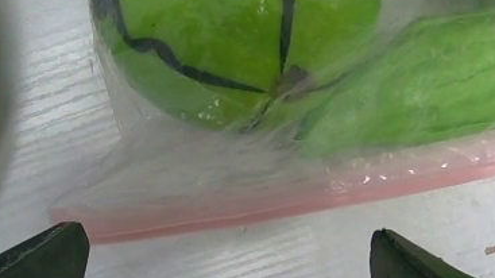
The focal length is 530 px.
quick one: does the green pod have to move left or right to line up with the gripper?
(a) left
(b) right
a
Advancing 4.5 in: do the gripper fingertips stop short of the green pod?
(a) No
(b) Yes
a
